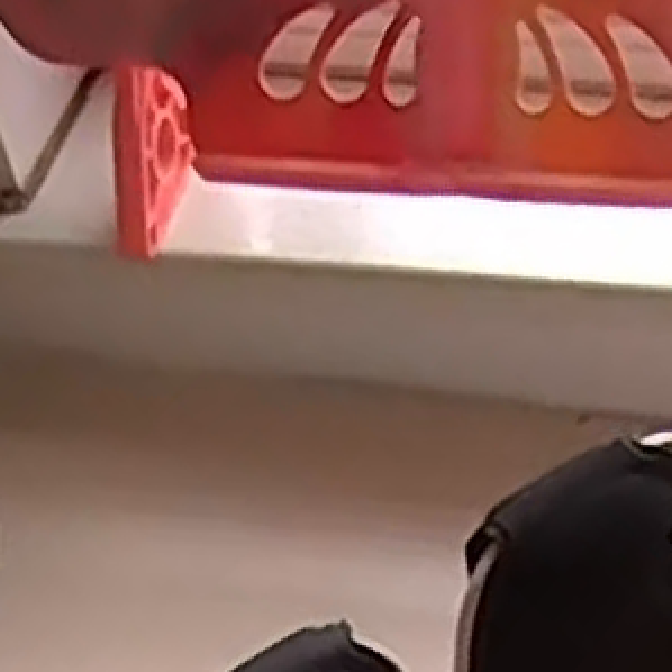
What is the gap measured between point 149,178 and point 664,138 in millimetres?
244

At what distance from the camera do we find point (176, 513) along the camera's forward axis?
0.769 meters

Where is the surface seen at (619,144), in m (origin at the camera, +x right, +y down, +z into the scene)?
(0.124, -0.084, 0.673)

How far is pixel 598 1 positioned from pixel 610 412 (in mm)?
237

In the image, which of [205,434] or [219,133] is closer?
[219,133]

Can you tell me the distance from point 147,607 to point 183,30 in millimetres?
271

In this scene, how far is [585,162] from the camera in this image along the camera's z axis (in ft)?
2.225

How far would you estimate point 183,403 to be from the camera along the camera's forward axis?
2.639 feet

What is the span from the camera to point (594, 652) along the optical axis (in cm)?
35.7

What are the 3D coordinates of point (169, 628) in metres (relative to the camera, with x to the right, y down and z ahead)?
(-0.079, 0.139, 0.741)

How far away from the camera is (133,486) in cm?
78.0

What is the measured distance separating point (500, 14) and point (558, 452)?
0.237 metres

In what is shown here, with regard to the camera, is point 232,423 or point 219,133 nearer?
point 219,133

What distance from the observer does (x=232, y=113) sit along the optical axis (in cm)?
70.2

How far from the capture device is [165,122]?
0.754 m

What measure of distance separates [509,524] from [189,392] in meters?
0.509

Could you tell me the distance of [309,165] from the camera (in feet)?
2.264

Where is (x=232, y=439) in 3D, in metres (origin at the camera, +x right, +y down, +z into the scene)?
(-0.052, 0.052, 0.786)

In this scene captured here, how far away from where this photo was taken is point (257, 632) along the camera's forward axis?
73.8cm

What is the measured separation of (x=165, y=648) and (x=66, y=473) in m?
0.108
